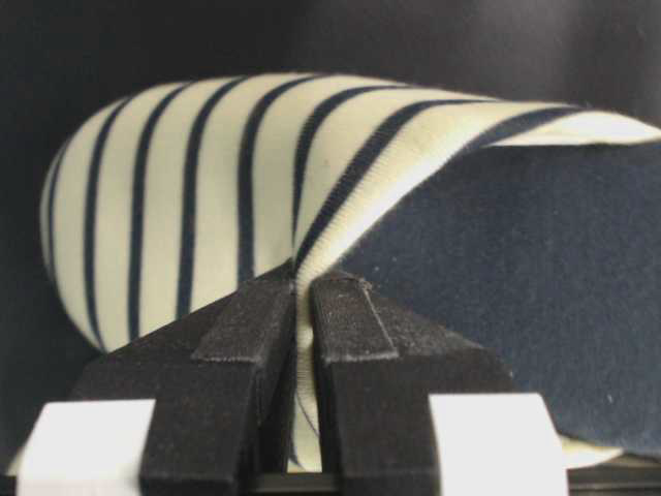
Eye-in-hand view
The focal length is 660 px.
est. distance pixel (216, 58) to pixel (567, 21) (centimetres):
12
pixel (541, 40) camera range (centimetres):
22
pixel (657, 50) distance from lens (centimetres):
22
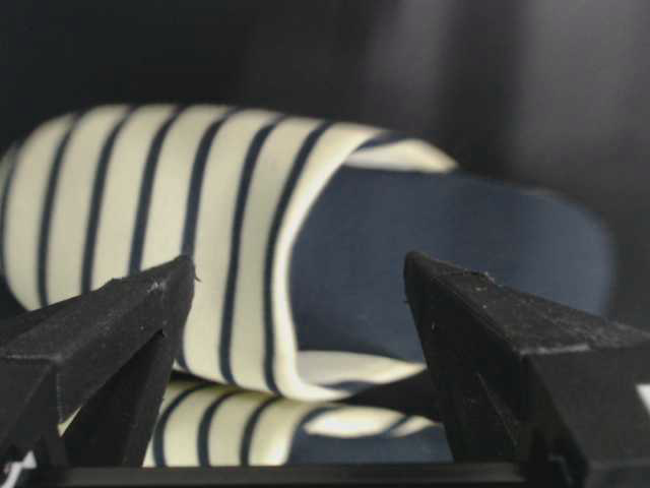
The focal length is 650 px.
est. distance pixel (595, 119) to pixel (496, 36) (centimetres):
5
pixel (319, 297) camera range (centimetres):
25
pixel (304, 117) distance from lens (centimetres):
28
